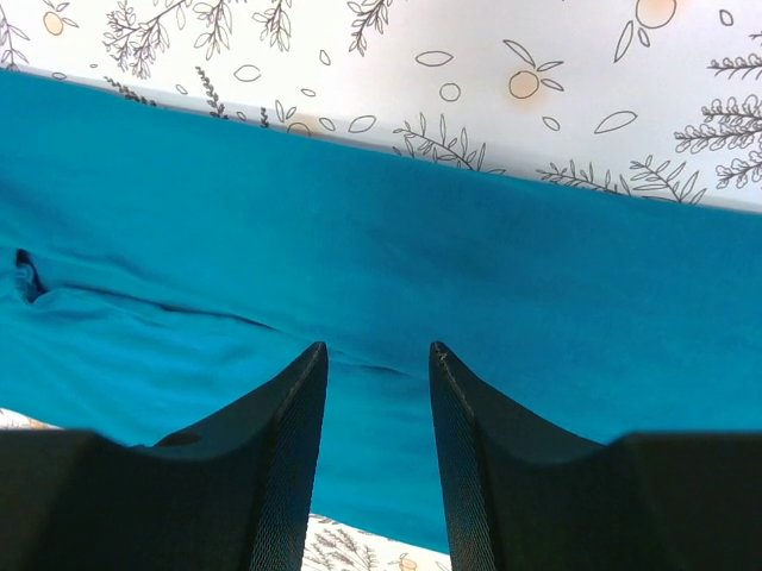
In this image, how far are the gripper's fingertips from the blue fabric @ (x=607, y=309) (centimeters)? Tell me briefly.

Estimated at 8.2 cm.

